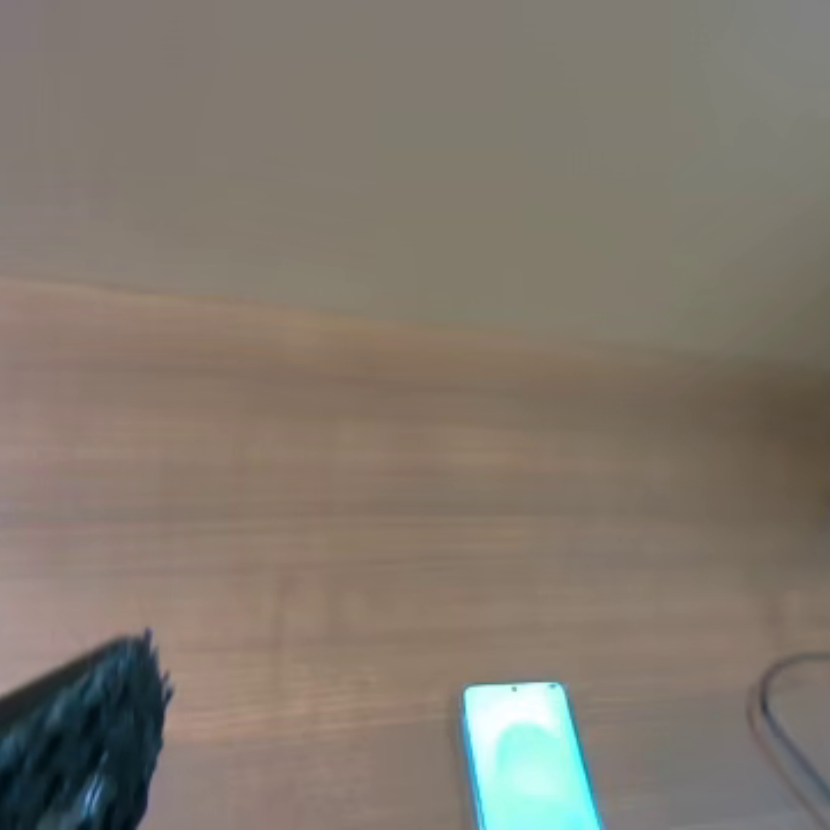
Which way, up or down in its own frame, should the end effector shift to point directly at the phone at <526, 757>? down
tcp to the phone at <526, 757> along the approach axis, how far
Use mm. about 232 millimeters
